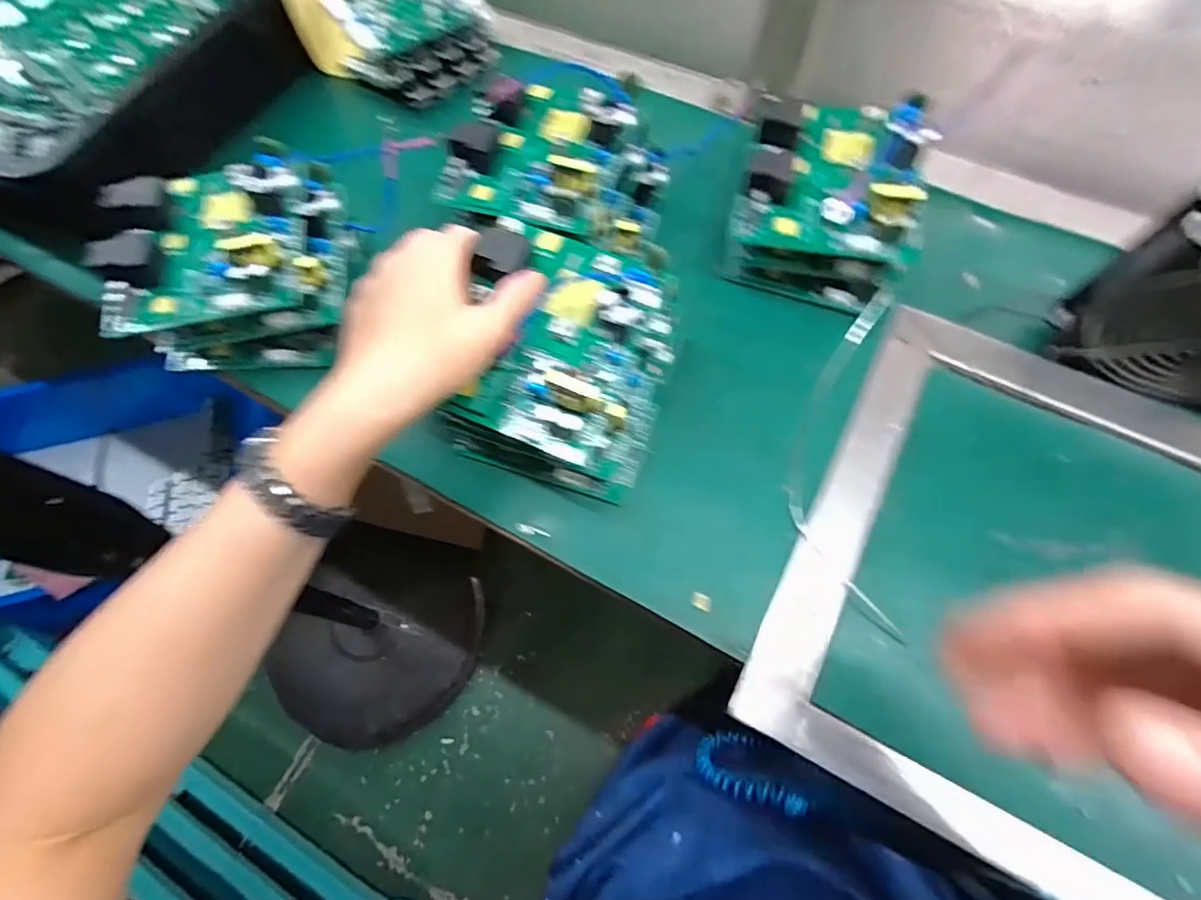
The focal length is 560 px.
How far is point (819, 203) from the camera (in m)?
0.348
